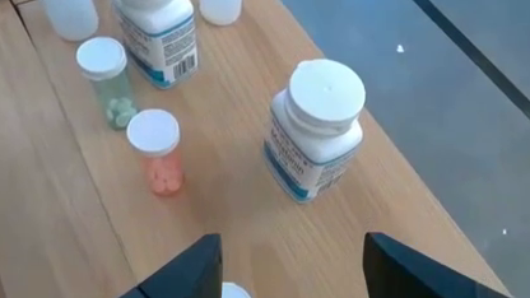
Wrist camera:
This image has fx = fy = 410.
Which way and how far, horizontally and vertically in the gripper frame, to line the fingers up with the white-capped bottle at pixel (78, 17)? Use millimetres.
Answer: Move 142mm left and 61mm up.
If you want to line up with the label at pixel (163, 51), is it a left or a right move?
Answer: Confirmed: left.
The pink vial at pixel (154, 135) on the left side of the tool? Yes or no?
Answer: yes
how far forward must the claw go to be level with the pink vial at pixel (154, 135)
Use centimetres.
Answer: 11.1cm forward.
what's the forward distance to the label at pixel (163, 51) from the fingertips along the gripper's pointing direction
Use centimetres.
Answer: Still 18.3cm.
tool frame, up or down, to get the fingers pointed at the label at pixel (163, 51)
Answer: Move the gripper up.
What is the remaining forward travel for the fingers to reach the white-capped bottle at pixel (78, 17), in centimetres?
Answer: 22.1cm from the fingertips.
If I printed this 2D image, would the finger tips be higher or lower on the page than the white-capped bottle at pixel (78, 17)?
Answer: The finger tips are lower in the 2D image.
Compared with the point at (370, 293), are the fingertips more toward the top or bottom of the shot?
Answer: The fingertips are nearer the top of the shot than the point at (370, 293).
